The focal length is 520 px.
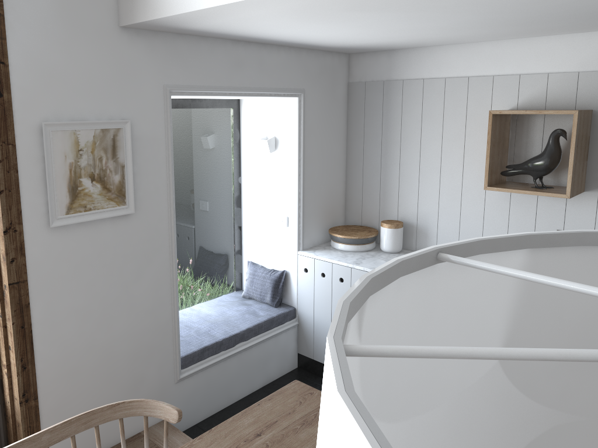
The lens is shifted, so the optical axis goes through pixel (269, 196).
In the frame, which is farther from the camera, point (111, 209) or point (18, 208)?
point (111, 209)

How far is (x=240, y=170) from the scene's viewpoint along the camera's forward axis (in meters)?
3.98

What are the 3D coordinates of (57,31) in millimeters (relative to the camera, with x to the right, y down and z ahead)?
(-935, -726, 2272)

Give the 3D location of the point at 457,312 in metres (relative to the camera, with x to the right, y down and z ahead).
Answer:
(0.13, 0.08, 0.36)

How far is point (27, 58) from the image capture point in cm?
219

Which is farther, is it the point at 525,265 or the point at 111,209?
the point at 111,209

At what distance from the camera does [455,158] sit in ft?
11.1

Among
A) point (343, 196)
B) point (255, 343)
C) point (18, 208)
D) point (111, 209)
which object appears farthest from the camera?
point (343, 196)

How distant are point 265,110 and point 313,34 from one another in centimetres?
101

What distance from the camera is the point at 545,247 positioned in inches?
14.5

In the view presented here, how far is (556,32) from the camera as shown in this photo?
2.81 metres

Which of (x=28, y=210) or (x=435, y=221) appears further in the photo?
(x=435, y=221)

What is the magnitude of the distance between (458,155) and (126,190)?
2.10 metres

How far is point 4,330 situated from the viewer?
91.7 inches

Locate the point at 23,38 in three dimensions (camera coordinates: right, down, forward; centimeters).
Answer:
(-104, -67, 217)

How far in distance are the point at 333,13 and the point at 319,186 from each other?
1738 mm

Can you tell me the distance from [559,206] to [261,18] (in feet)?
6.66

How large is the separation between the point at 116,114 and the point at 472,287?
2383 mm

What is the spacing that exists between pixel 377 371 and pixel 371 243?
344cm

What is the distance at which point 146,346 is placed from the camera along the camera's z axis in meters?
2.81

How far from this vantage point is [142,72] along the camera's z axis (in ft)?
8.54

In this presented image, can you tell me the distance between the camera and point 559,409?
0.41 m

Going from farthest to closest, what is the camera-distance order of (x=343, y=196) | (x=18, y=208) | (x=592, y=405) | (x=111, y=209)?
(x=343, y=196) > (x=111, y=209) > (x=18, y=208) > (x=592, y=405)
